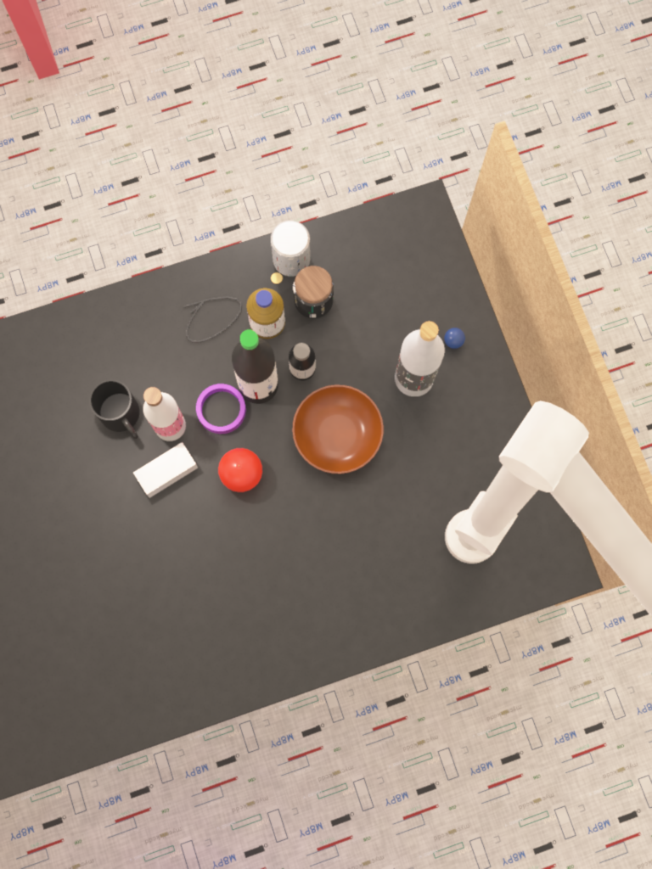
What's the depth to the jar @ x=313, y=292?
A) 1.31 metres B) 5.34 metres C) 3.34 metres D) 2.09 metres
D
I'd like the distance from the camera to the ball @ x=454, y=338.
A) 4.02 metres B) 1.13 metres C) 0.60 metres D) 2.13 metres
D
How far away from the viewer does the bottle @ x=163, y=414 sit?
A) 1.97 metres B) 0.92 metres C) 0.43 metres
A
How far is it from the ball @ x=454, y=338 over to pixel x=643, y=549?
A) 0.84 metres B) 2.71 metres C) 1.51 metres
A
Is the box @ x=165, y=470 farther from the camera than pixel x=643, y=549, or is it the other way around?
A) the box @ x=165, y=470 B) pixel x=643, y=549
A
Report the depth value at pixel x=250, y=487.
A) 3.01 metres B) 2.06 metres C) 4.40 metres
B
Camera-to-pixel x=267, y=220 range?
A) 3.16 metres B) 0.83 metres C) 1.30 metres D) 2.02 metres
A
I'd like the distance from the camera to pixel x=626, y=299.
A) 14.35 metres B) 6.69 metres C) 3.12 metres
C
